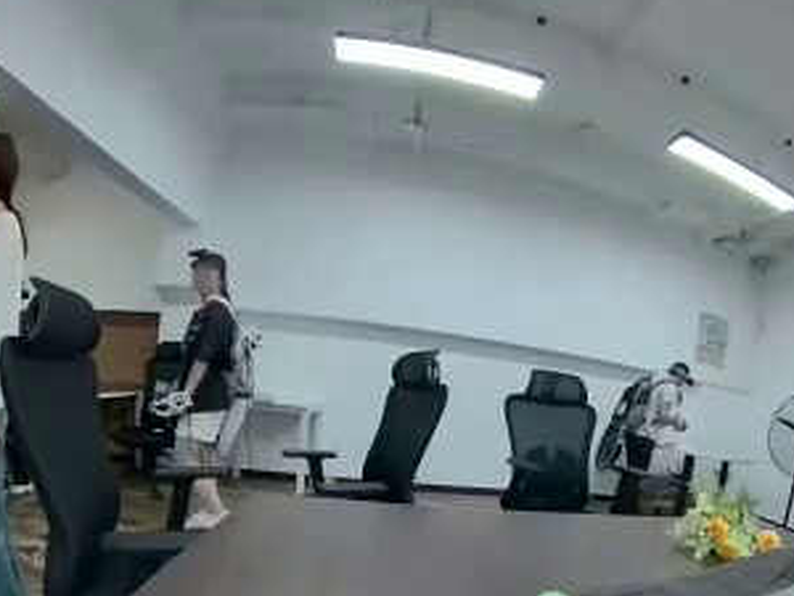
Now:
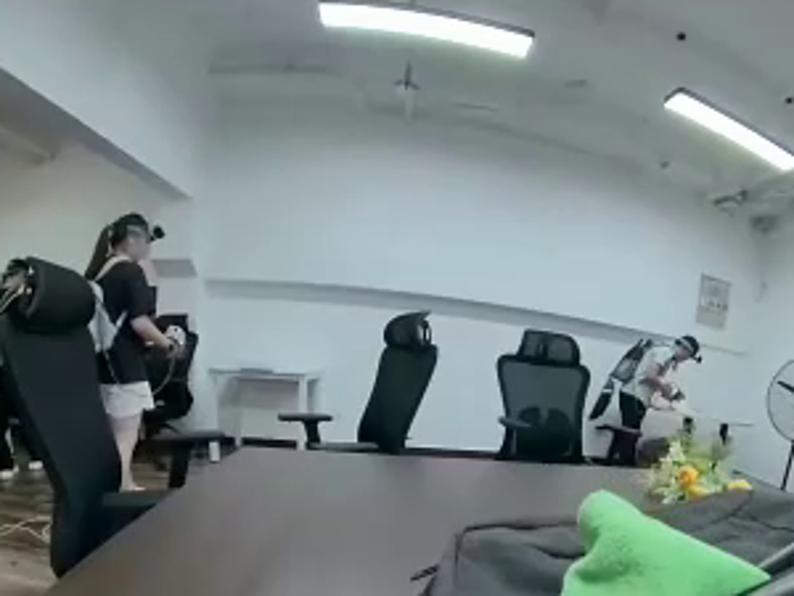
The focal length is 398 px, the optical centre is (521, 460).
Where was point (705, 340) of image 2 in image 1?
[705, 378]
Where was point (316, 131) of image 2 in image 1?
[325, 165]
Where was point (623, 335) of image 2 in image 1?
[626, 373]
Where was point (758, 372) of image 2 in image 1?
[758, 409]
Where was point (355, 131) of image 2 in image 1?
[365, 166]
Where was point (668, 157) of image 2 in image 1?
[669, 198]
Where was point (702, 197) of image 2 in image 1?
[702, 237]
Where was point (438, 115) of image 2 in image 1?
[445, 153]
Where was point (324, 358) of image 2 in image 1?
[324, 391]
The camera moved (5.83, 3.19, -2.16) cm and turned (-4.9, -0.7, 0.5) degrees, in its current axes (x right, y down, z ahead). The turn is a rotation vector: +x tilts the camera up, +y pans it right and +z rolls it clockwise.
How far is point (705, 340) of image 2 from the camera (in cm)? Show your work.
In image 1: (705, 378)
Lens distortion: too large to triangulate
Depth ~ 401.2 cm
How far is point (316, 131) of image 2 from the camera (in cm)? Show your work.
In image 1: (325, 165)
Lens distortion: too large to triangulate
Depth ~ 249.6 cm
